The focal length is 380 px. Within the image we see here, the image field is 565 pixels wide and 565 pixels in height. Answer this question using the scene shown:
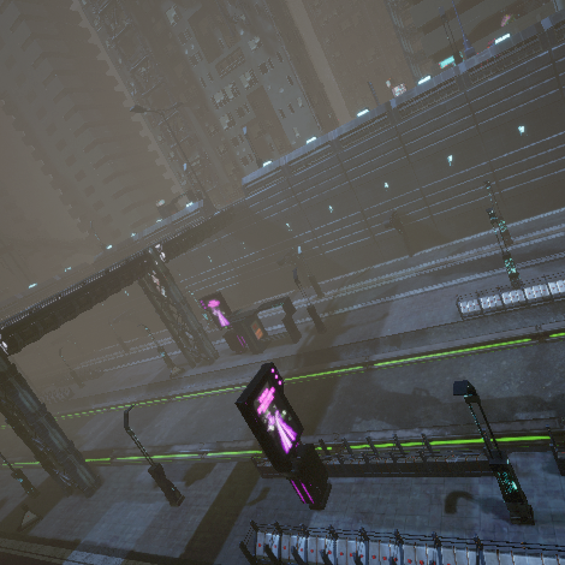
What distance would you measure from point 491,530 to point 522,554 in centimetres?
167

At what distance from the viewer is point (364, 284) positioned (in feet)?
119

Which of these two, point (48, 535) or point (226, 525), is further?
point (48, 535)

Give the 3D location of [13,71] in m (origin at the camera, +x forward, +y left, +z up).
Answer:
(67.65, 46.02, 36.51)

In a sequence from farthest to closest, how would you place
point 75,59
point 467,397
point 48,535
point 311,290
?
1. point 75,59
2. point 311,290
3. point 48,535
4. point 467,397

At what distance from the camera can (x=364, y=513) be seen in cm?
1481

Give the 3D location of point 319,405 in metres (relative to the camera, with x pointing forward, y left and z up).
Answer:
(24.40, -2.38, -7.67)

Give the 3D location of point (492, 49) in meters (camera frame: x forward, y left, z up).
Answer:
(28.20, -16.38, 18.15)

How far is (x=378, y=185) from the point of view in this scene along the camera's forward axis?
118 ft

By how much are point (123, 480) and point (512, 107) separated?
38693 millimetres

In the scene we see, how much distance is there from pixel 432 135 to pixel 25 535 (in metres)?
40.8

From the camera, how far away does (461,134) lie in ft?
101

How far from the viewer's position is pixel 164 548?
60.8 ft

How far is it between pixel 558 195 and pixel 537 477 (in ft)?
86.5

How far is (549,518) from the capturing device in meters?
11.4

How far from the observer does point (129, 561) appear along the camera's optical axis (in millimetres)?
18897

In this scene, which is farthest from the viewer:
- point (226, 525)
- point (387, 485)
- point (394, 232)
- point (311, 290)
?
point (311, 290)

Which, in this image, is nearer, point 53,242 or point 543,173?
point 543,173

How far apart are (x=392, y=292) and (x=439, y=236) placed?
8922 millimetres

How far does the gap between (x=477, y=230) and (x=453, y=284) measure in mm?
9615

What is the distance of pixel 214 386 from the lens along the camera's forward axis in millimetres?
32820

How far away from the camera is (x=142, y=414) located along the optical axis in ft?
121

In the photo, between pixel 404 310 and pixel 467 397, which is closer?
pixel 467 397
